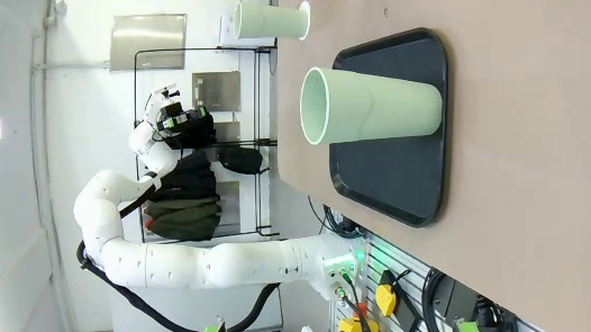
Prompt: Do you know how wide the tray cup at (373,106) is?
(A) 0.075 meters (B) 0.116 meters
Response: A

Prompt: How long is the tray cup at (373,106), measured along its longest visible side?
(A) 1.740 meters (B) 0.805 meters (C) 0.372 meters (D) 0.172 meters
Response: D

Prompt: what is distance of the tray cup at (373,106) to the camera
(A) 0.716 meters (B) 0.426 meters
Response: B

